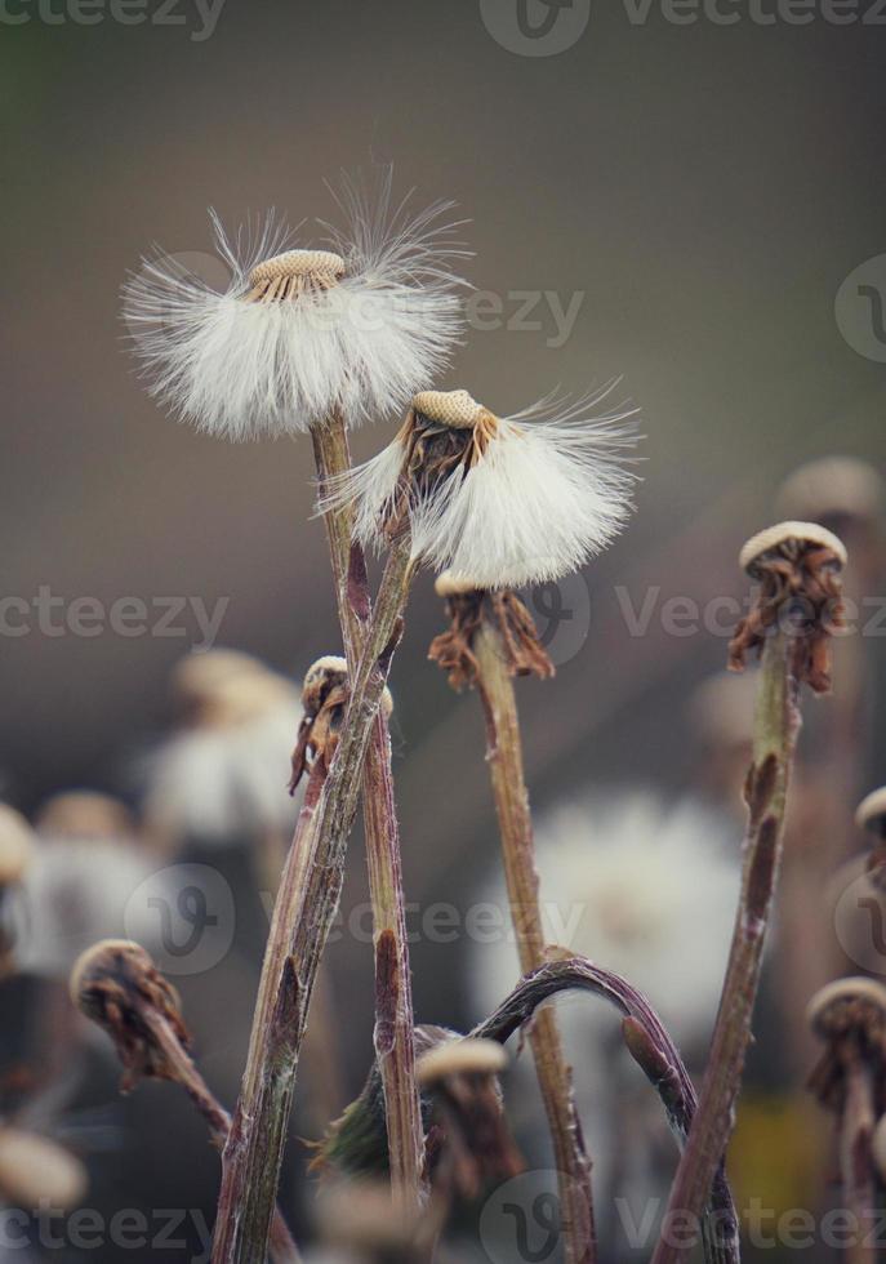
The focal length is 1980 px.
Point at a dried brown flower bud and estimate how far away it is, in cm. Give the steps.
Location: (793, 596)
Edges: (795, 523), (795, 676)
Span in the image = 676 - 523 = 153 px
Physical span: about 1.4 cm
Depth = focal length * physical span / span in the image = 1980 * 1.4 / 153 = 18.1 cm
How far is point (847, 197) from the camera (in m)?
0.238
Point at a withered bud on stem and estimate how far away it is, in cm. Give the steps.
Location: (152, 1040)
Edges: (93, 947), (297, 1262)
Span in the image = sqrt((297 - 93)^2 + (1262 - 947)^2) = 375 px
Physical span: about 4.1 cm
Depth = focal length * physical span / span in the image = 1980 * 4.1 / 375 = 21.6 cm
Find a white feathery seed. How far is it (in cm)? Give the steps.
Location: (305, 329)
Edges: (142, 363), (457, 277)
Span in the image = sqrt((457 - 142)^2 + (363 - 277)^2) = 327 px
Physical span: about 3.4 cm
Depth = focal length * physical span / span in the image = 1980 * 3.4 / 327 = 20.6 cm
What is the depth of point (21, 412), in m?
0.244
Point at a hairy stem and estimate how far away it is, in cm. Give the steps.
Location: (377, 846)
Edges: (338, 414), (415, 1201)
Span in the image = sqrt((415 - 338)^2 + (1201 - 414)^2) = 791 px
Physical span: about 7.8 cm
Depth = focal length * physical span / span in the image = 1980 * 7.8 / 791 = 19.5 cm
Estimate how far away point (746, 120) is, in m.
0.239
